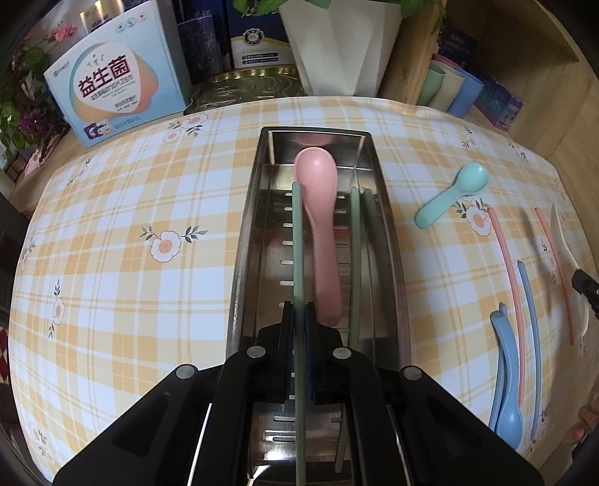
Could you check if point x=132, y=412 is closer to the camera than 0.8 inches? (Y/N) N
Please verify whether the lens is less than 4 inches from point x=414, y=316. (Y/N) N
Tell me how far into the scene point x=347, y=142 sits, measured from the camera. 7.3 inches
